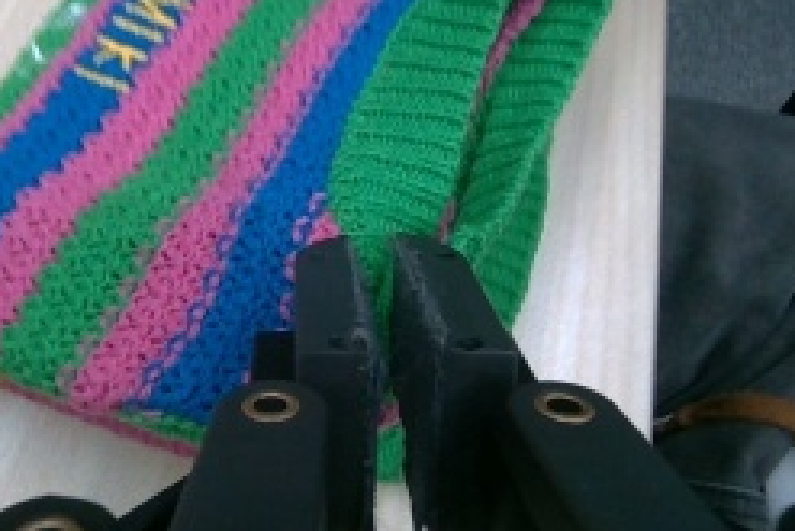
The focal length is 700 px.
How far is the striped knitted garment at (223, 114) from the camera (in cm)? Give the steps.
True size: about 12.6 cm
Edge pixels: (35, 38), (536, 242)
Size in pixels = sqrt((536 - 35)^2 + (242 - 38)^2) = 541 px
Depth = focal length * true size / size in pixels = 700 * 12.6 / 541 = 16.3 cm
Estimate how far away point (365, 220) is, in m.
0.128
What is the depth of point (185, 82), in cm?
16.2
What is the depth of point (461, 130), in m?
0.137
